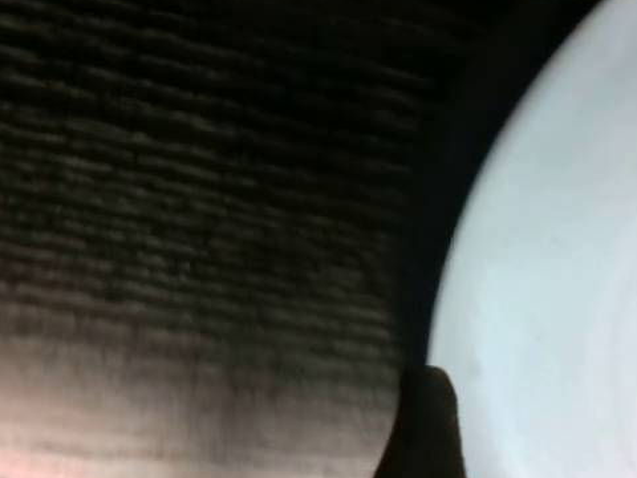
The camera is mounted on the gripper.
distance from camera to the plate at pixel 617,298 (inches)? The plate at pixel 617,298 sits 7 inches from the camera.
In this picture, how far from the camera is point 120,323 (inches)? The depth of point 120,323 is 6 inches.
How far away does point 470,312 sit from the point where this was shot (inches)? The picture puts point 470,312 at a depth of 7 inches.
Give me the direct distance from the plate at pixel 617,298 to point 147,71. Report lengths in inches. Taking depth into account, the plate at pixel 617,298 and point 147,71 are 4 inches apart.
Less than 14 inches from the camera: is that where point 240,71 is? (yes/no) yes
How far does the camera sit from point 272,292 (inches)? The z-distance from the camera to point 272,292 is 7 inches.
